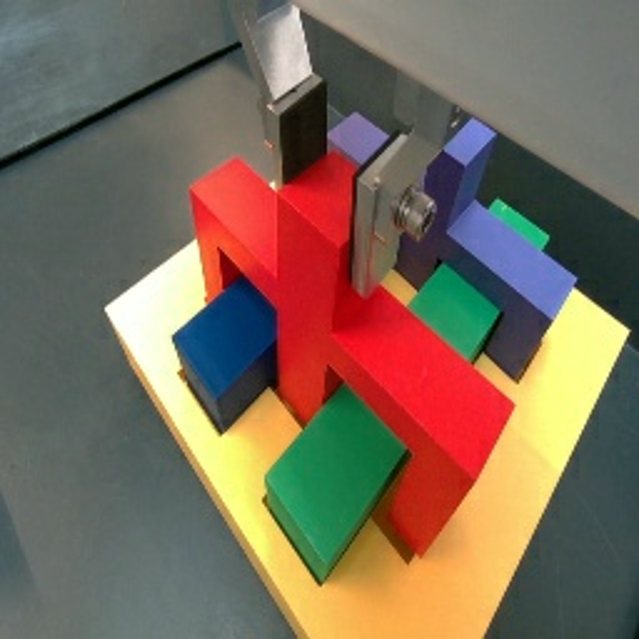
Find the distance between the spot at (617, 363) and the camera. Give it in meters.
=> 0.296
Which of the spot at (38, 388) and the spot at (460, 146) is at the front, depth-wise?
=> spot at (460, 146)
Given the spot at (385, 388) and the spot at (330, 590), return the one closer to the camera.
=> spot at (385, 388)
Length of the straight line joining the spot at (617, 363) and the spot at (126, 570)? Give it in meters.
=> 0.358
